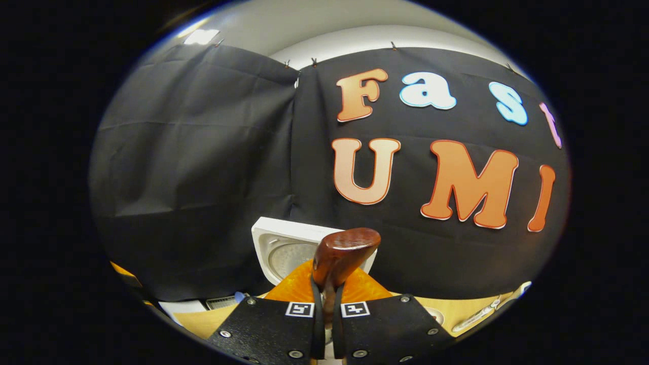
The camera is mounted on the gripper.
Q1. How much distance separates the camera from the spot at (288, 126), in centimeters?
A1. 86.5 cm

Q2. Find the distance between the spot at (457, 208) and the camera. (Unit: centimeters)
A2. 43.2 cm

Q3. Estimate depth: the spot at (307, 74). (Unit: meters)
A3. 0.825 m

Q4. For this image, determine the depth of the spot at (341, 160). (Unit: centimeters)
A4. 73.7 cm

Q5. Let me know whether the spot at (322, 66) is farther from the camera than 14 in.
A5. yes

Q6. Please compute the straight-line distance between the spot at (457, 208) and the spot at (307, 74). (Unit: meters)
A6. 1.163 m

